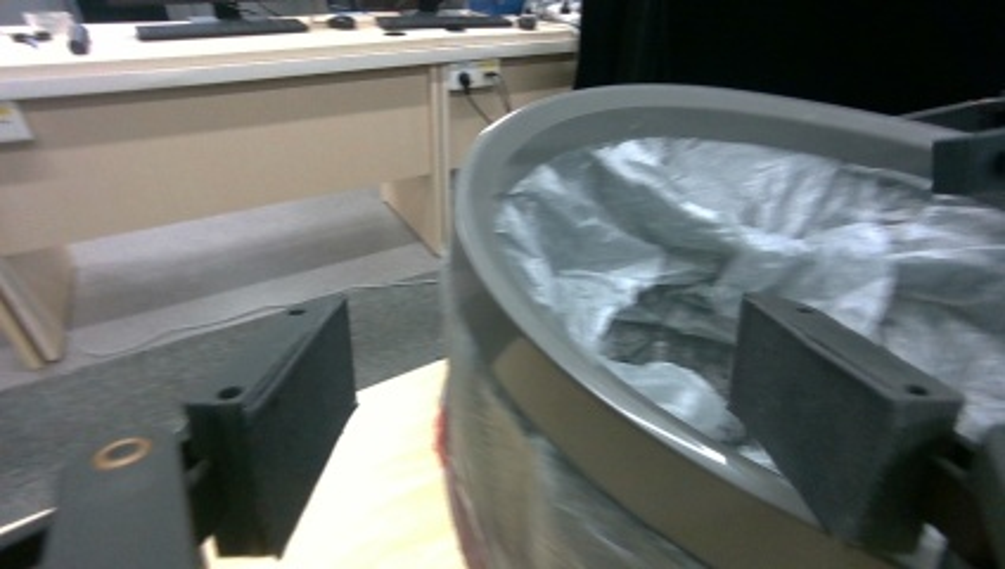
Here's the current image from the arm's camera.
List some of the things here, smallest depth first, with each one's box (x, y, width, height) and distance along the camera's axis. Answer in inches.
- wooden desk: [206, 360, 259, 209], 15.2 in
- wooden desk: [0, 17, 576, 350], 48.3 in
- black keyboard: [137, 19, 171, 21], 57.4 in
- white power outlet: [448, 59, 52, 31], 62.6 in

